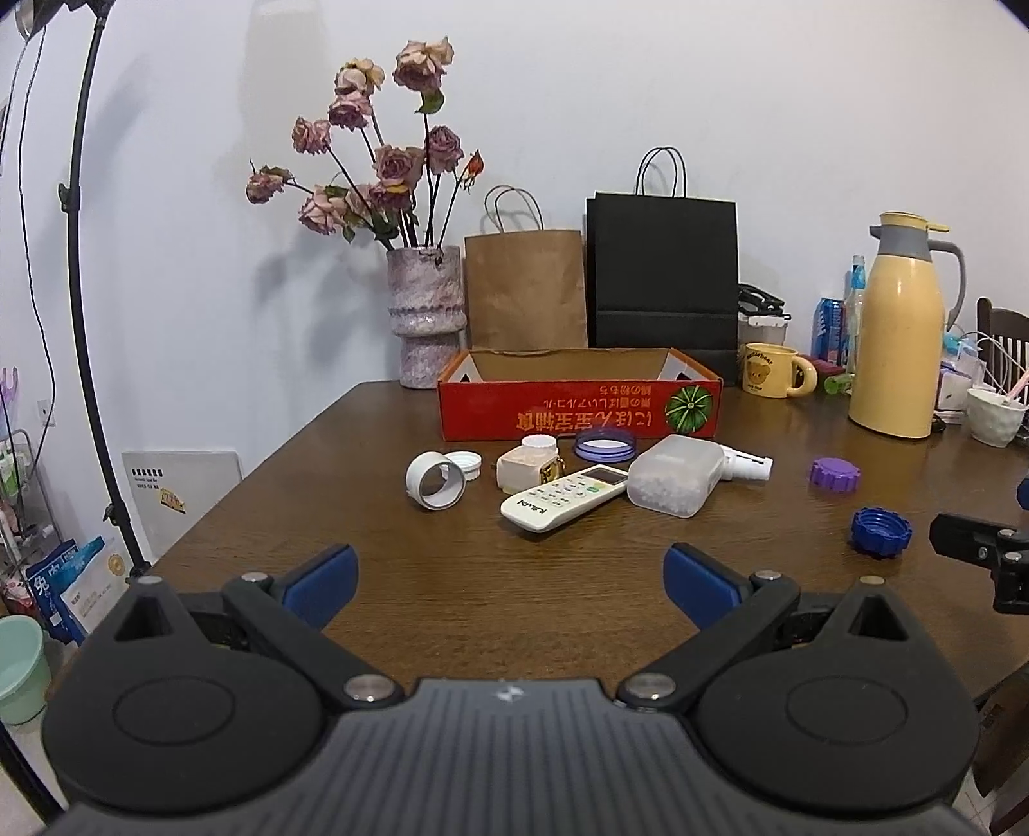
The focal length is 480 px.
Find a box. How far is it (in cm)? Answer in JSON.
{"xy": [494, 396], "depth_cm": 53.3}
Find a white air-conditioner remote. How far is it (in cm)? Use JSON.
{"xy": [555, 503], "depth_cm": 35.6}
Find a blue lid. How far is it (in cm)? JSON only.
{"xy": [880, 532], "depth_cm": 27.6}
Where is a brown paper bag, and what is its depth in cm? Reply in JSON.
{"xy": [527, 285], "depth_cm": 79.4}
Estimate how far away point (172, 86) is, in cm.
68.6
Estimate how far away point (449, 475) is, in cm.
41.6
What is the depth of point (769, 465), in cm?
40.5
